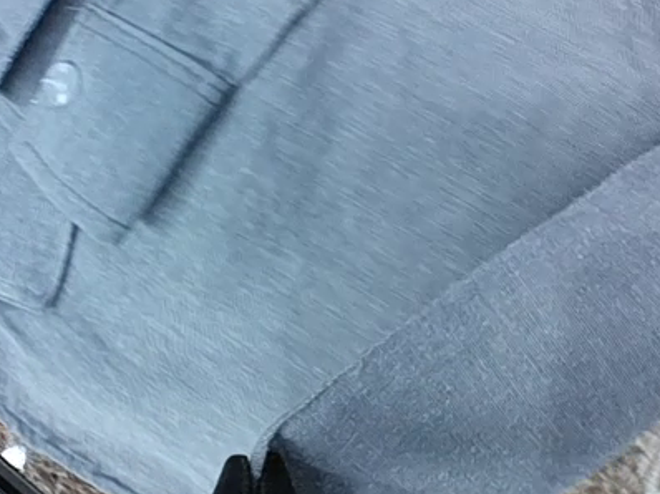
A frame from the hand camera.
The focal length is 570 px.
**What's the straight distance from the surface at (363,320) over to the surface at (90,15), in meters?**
Approximately 0.111 m.

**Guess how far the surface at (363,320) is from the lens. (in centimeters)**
Approximately 14.5 cm.

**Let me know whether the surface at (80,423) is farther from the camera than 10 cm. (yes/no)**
Yes.

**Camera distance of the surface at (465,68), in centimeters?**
Approximately 12.9 cm.

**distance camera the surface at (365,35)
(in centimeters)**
Approximately 13.1 cm.

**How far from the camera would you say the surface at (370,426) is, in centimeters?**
Approximately 10.6 cm.

